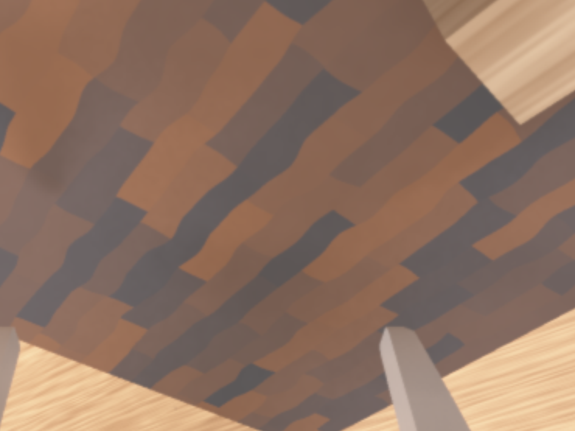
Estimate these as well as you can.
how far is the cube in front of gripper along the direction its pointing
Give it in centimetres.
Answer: 1.2cm
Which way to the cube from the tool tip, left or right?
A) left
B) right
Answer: B
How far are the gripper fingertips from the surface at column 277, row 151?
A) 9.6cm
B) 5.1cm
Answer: B
